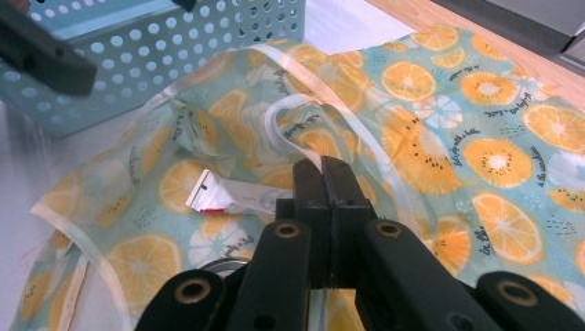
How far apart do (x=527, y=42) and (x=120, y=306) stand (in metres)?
1.770

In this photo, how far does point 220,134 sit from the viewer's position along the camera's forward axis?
19.1 centimetres

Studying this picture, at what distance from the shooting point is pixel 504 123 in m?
0.250

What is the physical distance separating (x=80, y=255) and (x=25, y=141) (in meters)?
0.143

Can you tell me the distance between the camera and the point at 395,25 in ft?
1.147

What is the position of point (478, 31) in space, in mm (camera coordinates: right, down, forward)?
(228, -165, 365)

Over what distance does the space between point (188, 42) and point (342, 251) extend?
24.9cm

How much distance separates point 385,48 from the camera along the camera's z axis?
1.012 feet

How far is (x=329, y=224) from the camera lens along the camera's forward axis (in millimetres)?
82

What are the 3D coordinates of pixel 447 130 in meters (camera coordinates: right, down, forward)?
(0.132, -0.029, 0.253)

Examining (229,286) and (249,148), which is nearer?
(229,286)

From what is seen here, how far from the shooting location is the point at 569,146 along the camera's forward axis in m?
0.234

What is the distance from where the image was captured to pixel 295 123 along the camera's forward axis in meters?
0.156

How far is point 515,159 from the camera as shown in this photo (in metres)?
0.232

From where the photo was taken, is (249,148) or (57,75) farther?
(249,148)

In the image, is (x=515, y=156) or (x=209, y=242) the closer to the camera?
(x=209, y=242)

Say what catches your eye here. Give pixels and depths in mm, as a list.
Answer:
- sachet [235, 197]: 213 mm

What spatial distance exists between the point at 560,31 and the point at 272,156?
165.4 centimetres
